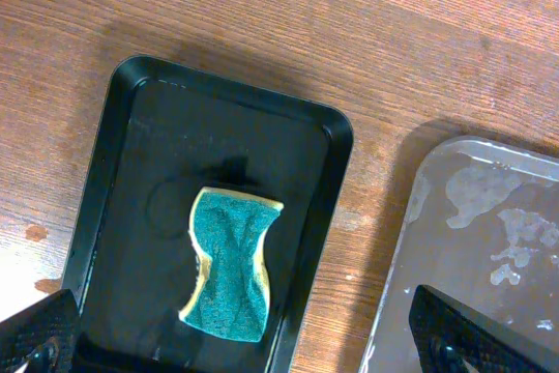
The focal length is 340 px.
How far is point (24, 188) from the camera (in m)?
0.290
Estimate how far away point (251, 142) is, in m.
0.294
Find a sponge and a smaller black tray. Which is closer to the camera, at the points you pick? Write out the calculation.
Sponge: pixel (233, 216), depth: about 26.3 cm
Smaller black tray: pixel (199, 130), depth: about 29.2 cm
Comparison: 26.3 < 29.2
Closer: sponge
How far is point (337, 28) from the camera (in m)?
0.294
